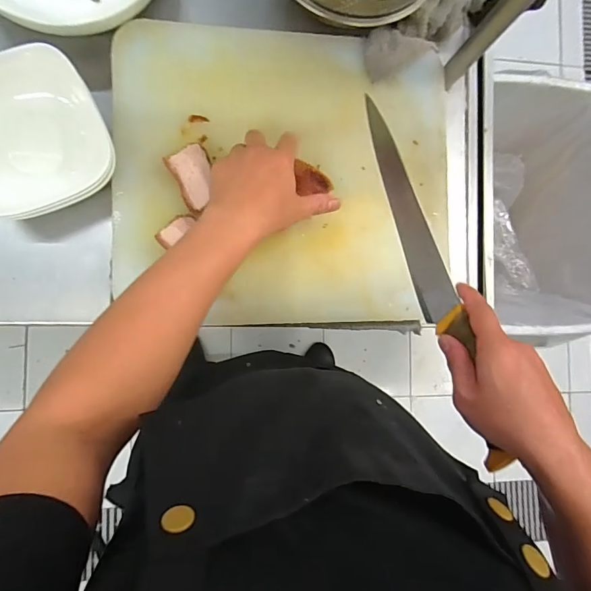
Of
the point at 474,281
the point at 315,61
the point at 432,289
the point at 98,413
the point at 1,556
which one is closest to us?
the point at 1,556

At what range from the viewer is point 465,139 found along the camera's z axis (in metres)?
0.556

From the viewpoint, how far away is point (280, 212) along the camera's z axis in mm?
381

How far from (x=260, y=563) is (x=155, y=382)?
17.7 cm

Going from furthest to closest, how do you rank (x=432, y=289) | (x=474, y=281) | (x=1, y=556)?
(x=474, y=281) > (x=432, y=289) > (x=1, y=556)

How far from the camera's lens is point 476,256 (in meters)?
0.555

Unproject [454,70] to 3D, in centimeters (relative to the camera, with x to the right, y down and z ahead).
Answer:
(19.4, -27.5, 51.3)

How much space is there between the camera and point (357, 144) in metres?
0.503

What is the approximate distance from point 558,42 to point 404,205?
151.9 cm

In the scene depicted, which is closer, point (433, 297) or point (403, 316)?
point (433, 297)

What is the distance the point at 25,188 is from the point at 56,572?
0.380 m

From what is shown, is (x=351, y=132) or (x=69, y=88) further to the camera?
(x=351, y=132)

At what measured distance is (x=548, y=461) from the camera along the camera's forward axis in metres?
0.289

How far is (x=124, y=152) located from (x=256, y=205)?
198mm

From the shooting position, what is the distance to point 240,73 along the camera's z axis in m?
0.482

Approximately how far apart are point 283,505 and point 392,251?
1.171ft

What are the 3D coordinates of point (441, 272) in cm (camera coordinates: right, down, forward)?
(13.4, -2.1, 38.5)

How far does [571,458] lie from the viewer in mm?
290

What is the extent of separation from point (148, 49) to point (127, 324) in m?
0.331

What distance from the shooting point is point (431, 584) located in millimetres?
186

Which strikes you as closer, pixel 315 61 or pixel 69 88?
pixel 69 88

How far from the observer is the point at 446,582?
187mm

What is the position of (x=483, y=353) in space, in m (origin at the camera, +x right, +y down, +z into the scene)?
(0.147, 0.045, 0.329)
